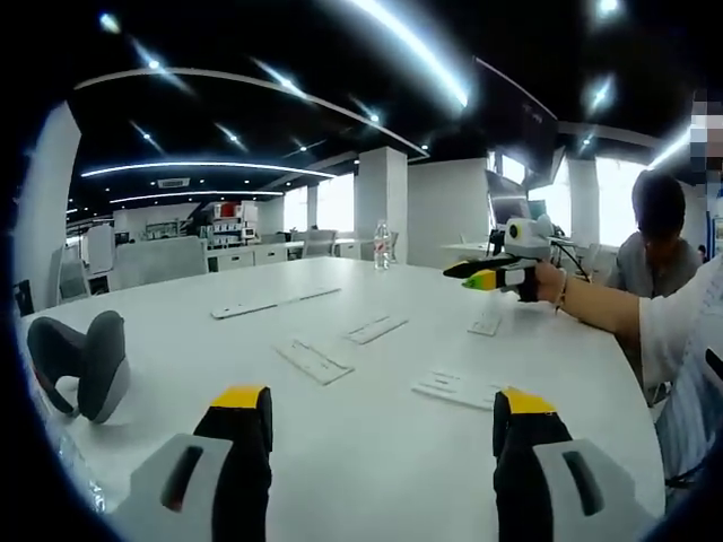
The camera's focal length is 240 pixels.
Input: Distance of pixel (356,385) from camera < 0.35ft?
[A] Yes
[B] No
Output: [B] No
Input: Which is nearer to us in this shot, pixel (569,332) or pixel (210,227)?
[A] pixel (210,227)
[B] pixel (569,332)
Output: [B] pixel (569,332)
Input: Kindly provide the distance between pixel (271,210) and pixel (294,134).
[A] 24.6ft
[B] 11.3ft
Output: [B] 11.3ft
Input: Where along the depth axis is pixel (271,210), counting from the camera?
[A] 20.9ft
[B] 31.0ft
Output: [A] 20.9ft
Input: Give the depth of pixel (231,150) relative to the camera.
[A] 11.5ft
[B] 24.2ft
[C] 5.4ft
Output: [A] 11.5ft
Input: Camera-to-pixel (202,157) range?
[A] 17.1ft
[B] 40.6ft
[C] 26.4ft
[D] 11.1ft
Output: [D] 11.1ft
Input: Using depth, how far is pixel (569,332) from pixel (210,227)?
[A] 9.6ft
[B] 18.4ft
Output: [B] 18.4ft
